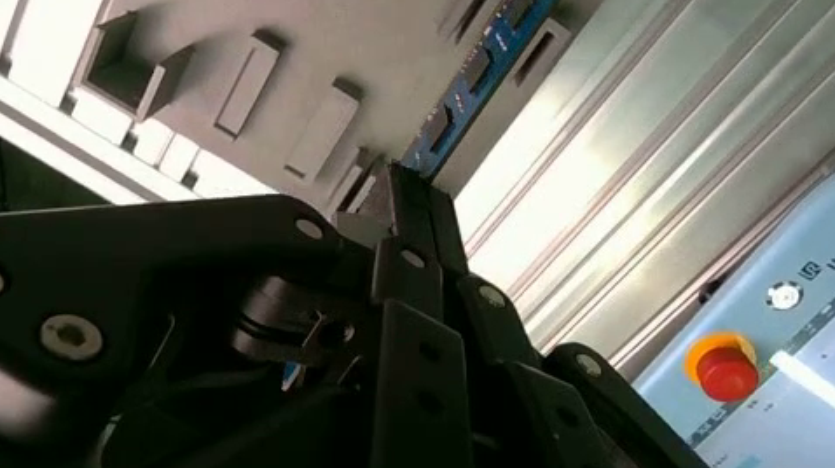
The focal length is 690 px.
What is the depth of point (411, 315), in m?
0.101
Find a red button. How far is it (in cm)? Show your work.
Pixel: (725, 372)
Endpoints: (727, 348), (727, 400)
Span in the image = 400 - 348 = 52 px
Real span: about 2.9 cm
Depth = focal length * real span / span in the image = 690 * 2.9 / 52 = 38.5 cm
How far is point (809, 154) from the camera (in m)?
0.356
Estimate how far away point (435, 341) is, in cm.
9.8
